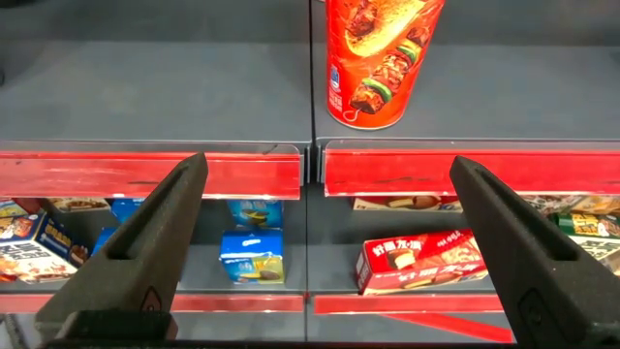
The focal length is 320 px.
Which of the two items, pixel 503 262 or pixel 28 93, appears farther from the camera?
pixel 28 93

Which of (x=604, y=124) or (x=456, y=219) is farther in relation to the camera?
(x=456, y=219)

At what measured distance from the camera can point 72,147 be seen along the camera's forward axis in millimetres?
243

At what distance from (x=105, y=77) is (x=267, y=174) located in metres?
0.186

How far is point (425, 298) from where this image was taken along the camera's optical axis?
547 mm

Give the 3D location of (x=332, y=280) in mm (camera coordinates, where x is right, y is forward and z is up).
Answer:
(43, 559, -188)

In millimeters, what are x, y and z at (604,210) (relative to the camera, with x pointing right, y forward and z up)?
(510, 540, -64)

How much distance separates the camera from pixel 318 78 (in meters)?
0.281

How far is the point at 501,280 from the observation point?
0.093 metres

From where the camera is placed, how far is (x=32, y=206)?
1.692 ft

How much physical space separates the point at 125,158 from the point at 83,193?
0.173 feet

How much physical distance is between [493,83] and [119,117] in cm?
31.8

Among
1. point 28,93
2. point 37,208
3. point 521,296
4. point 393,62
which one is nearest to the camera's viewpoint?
point 521,296

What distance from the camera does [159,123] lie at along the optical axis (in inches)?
10.00

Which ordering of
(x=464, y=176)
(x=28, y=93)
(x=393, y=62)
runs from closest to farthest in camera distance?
1. (x=464, y=176)
2. (x=393, y=62)
3. (x=28, y=93)

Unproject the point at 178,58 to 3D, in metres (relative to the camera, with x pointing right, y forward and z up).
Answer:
(-0.125, 0.304, 0.111)

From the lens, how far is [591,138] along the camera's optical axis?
0.237 meters

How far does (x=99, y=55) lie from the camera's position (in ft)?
1.017

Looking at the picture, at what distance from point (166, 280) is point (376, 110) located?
18.2 centimetres

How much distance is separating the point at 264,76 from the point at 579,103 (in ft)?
0.873

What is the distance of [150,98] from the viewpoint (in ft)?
0.891

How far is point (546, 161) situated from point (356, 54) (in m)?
0.169
